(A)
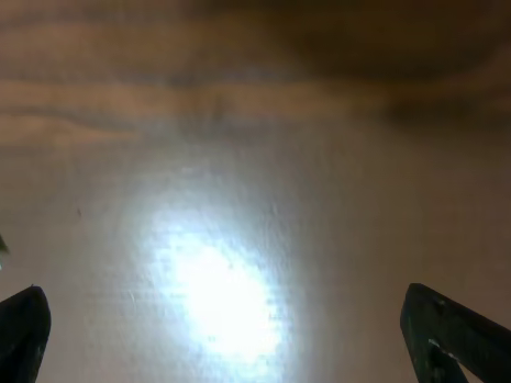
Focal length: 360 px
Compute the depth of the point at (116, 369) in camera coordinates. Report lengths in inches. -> That's 8 inches.
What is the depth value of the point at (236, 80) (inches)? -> Its depth is about 6 inches.
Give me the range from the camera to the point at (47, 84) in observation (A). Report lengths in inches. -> I'd estimate 6 inches.
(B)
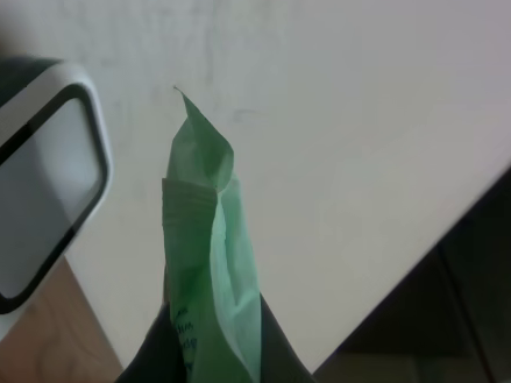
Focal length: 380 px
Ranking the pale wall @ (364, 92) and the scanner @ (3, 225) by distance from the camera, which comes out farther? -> I'd go with the pale wall.
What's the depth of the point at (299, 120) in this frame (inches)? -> It's roughly 10 inches from the lens.
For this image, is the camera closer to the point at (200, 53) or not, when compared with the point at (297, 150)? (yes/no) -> Yes
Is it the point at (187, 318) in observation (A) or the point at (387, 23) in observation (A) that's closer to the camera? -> The nearer one is the point at (387, 23) in observation (A).
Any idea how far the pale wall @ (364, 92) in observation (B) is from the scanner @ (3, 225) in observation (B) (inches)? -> Around 8 inches.
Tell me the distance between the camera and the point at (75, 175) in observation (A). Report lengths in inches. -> That's 6 inches.
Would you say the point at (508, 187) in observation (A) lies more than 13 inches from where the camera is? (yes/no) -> No
